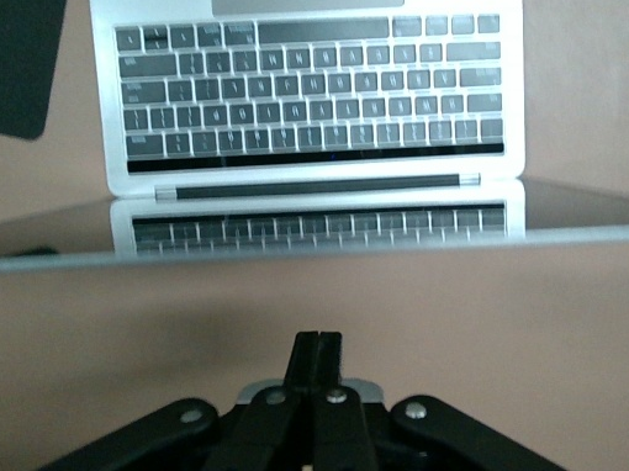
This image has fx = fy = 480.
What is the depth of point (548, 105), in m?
0.35
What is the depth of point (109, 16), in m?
0.33
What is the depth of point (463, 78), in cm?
34.2
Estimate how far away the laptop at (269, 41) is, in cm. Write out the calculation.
Actual span ≈ 30.3 cm
Opposite edges: (94, 46), (522, 35)
Apparent span = √((522 − 94)² + (46 − 35)²) = 428 px
Distance = focal length × actual span / apparent span = 480 × 30.3 / 428 = 34.0 cm
